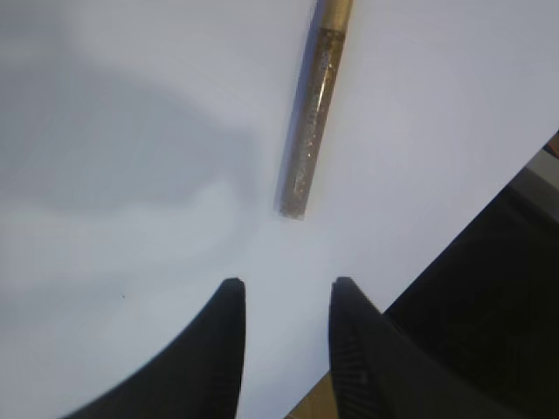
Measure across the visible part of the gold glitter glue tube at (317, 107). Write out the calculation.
Actual size ≈ 1.2 cm
Opposite edges: (303, 104), (327, 110)
Apparent size = √((327 - 303)² + (110 - 104)²) = 25 px
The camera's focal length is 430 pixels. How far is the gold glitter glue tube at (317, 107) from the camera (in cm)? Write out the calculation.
Depth = focal length · actual size / apparent size = 430 · 1.2 / 25 = 20.6 cm
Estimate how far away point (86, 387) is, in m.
0.263
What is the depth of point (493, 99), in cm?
22.8
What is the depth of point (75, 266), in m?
0.237
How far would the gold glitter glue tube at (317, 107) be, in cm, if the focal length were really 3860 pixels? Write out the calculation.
Depth = focal length · actual size / apparent size = 3860 · 1.2 / 25 = 185.3 cm
